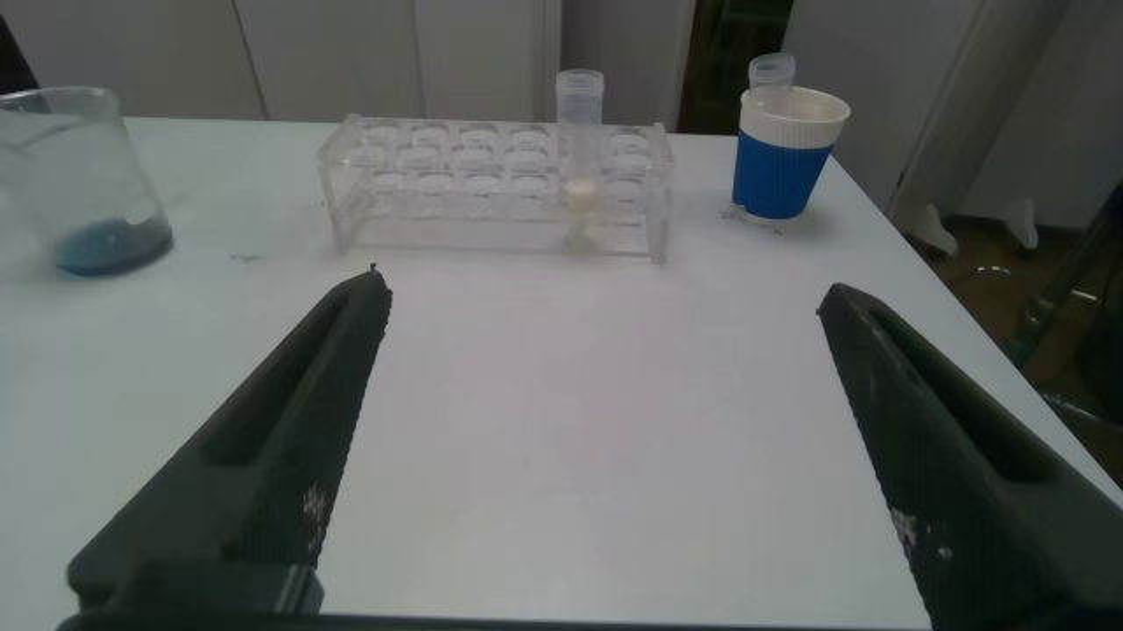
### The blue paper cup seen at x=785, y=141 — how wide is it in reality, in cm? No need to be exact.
My estimate is 6 centimetres.

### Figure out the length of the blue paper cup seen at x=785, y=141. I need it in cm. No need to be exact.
10 centimetres, roughly.

